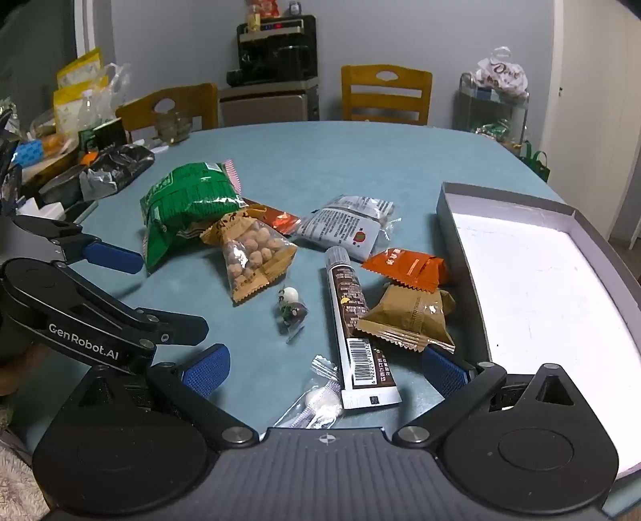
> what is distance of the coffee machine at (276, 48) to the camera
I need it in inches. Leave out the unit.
43.8
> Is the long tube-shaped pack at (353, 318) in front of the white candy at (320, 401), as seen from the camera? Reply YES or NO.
NO.
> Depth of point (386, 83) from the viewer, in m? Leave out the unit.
1.146
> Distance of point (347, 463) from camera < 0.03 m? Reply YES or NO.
NO.
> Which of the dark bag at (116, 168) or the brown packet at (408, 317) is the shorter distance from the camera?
brown packet
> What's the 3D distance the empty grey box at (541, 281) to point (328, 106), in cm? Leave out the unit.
147.6
